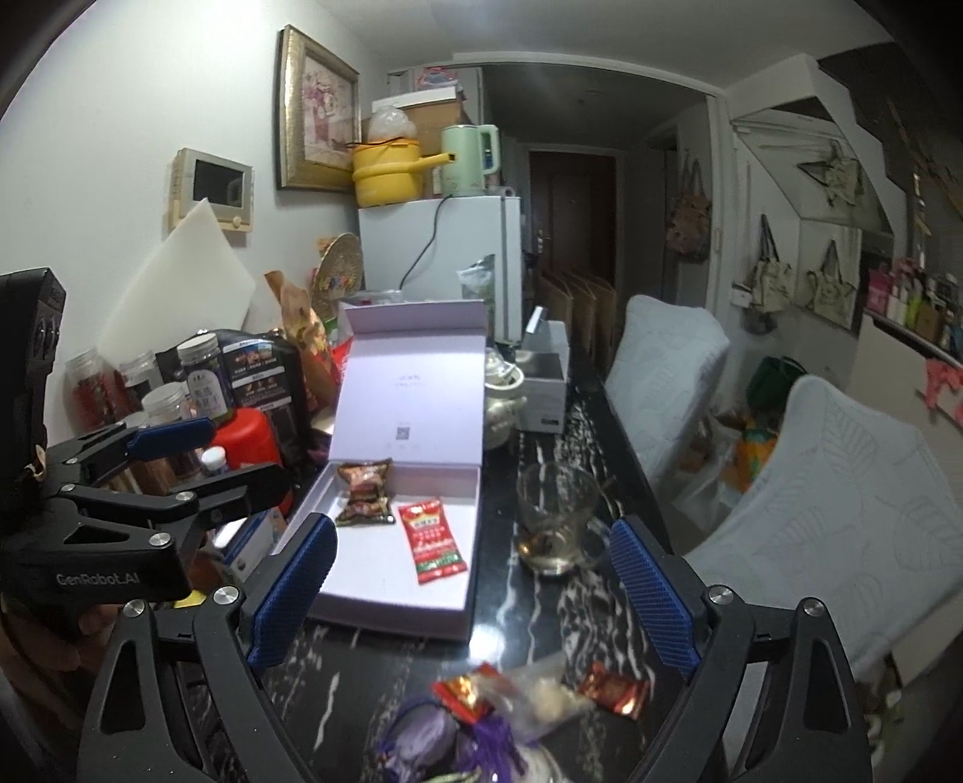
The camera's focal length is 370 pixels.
(1) Give me the width of the red-yellow snack pack at pixel (436, 553), please.
(1) 11 centimeters
(2) 5 centimeters
Solution: 2
